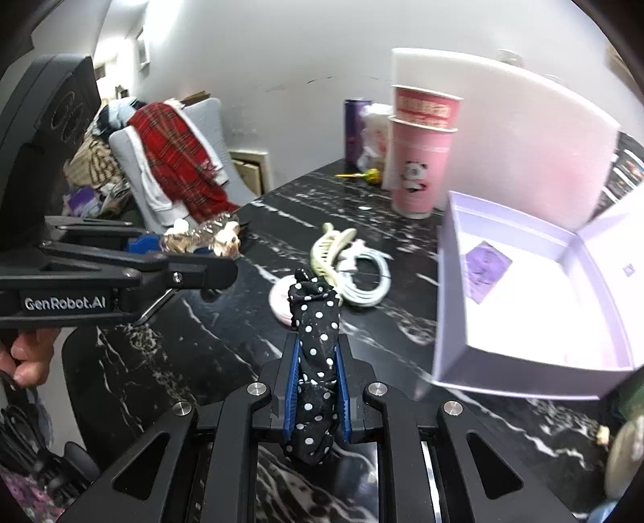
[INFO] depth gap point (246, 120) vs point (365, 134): 43.9 cm
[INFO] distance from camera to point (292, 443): 8.8 cm
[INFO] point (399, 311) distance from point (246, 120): 96.2 cm
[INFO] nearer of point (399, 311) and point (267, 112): Point (399, 311)
